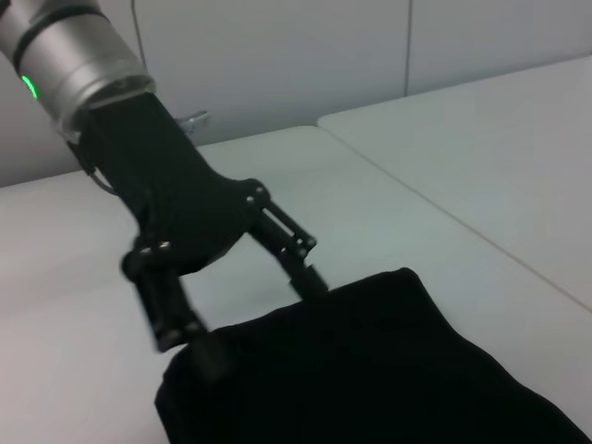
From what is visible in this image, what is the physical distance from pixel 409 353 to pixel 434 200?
23.9 cm

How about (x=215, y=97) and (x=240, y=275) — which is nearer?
(x=240, y=275)

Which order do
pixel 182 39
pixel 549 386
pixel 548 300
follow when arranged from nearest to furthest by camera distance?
pixel 549 386
pixel 548 300
pixel 182 39

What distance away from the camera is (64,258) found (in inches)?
20.84

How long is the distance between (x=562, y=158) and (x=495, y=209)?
15.8cm

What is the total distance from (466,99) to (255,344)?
23.51 inches

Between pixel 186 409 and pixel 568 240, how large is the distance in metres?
0.37

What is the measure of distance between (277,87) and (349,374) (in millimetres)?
542

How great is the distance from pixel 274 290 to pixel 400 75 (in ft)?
1.75

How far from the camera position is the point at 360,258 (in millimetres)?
505

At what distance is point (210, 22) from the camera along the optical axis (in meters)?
0.75

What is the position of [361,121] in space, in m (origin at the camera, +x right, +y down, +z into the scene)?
(0.085, -0.145, 0.798)

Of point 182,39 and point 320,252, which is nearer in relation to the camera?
point 320,252

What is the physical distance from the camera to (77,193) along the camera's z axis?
646mm

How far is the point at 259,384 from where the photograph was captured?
0.37 m

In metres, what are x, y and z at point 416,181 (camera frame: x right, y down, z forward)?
(0.129, -0.047, 0.630)

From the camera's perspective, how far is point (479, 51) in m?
0.91

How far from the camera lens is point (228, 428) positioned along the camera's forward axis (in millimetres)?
346

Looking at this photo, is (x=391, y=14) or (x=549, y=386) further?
(x=391, y=14)

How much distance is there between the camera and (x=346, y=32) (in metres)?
0.82

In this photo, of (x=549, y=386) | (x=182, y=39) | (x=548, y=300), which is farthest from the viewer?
(x=182, y=39)

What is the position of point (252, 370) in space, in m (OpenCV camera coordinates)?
(-0.034, 0.100, 0.382)

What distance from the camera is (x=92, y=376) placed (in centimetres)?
39.6
